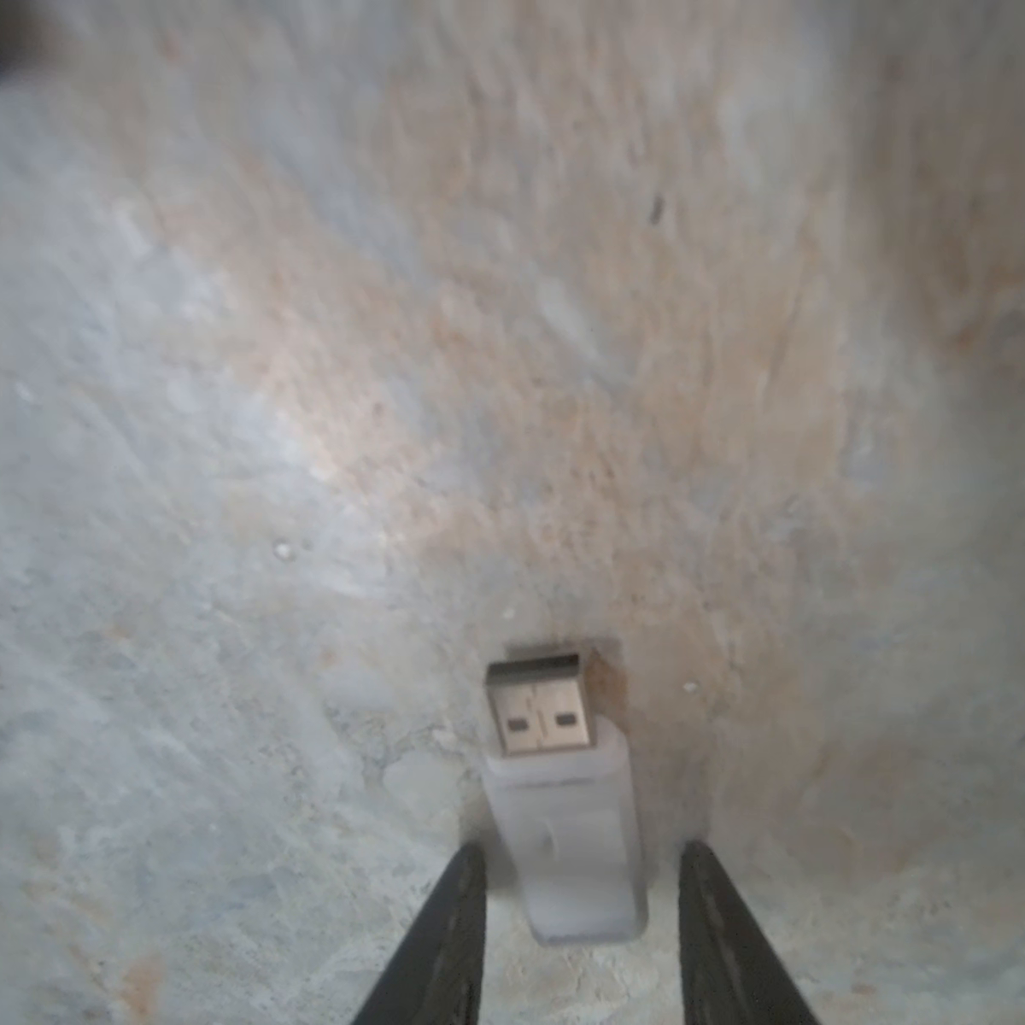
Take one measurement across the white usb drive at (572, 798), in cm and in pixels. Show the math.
Physical size ≈ 2.2 cm
Endpoints: (490, 809), (634, 790)
Apparent size = sqrt((634 - 490)^2 + (809 - 790)^2) = 145 px
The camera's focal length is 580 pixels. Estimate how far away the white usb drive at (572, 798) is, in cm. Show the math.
Distance from the camera = focal length * physical size / apparent size = 580 * 2.2 / 145 = 8.8 cm
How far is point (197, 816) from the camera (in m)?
0.093
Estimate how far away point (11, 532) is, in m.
0.069
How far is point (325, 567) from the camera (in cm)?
7.1
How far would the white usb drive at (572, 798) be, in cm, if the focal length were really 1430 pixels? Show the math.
Distance from the camera = focal length * physical size / apparent size = 1430 * 2.2 / 145 = 21.7 cm
